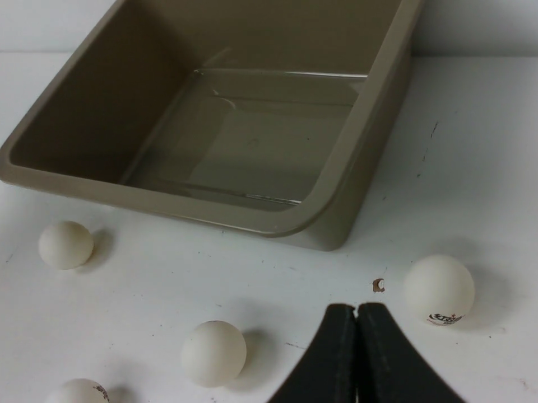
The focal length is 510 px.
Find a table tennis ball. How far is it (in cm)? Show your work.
Pixel: (438, 279)
Edge pixels: (413, 264), (464, 315)
Size in pixels = sqrt((464 - 413)^2 + (315 - 264)^2) = 72 px
Real size: about 3.9 cm
Depth = focal length * real size / size in pixels = 510 * 3.9 / 72 = 27.6 cm
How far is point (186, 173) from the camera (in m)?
0.46
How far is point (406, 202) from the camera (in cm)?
35.7
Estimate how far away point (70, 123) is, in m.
0.44
